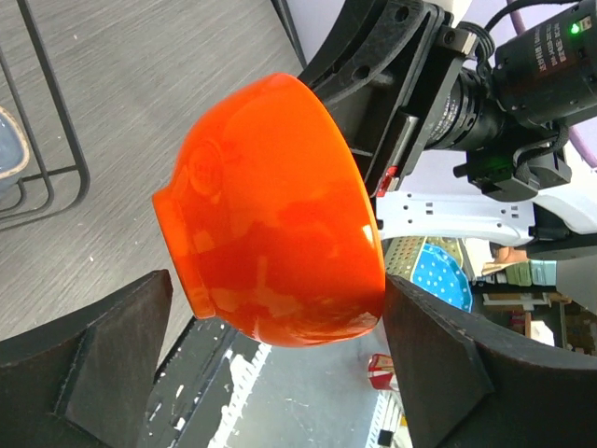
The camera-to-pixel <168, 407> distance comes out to 408 millimetres.
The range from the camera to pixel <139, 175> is 414 millimetres.
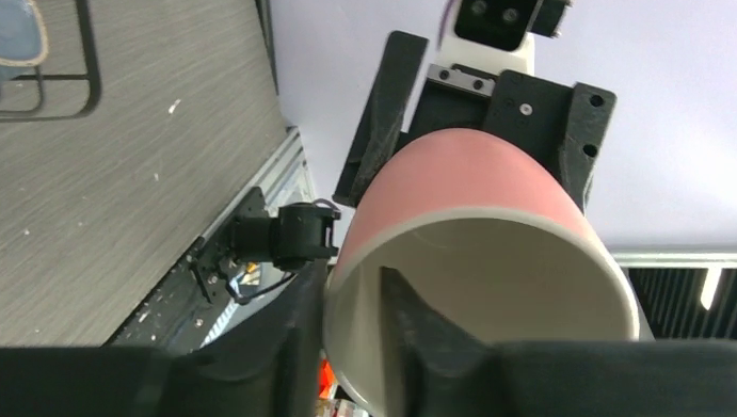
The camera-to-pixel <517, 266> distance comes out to 163 millimetres.
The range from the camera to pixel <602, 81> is 730 millimetres.
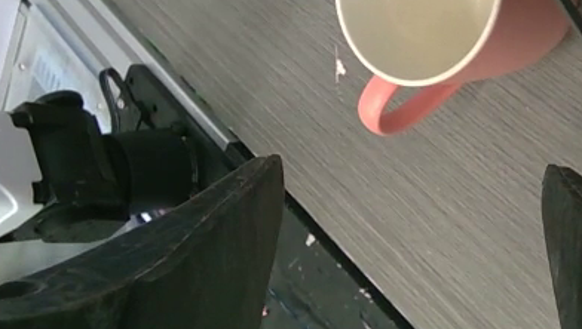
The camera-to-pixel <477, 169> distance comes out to 350 millimetres.
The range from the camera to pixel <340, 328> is 442 millimetres.
